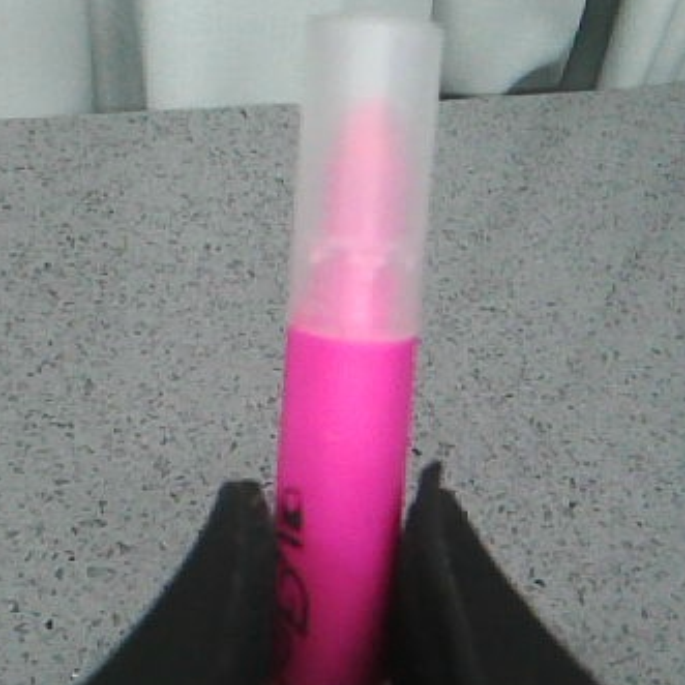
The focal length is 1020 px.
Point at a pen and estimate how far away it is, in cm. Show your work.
Pixel: (373, 65)
Endpoints: (281, 409), (411, 419)
Size in pixels = sqrt((411 - 281)**2 + (419 - 409)**2) = 130 px
Actual size ~ 1.3 cm
Depth = focal length * actual size / size in pixels = 1020 * 1.3 / 130 = 10.2 cm
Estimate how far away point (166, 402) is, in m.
0.31
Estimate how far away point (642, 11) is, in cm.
50.5
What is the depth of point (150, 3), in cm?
39.3
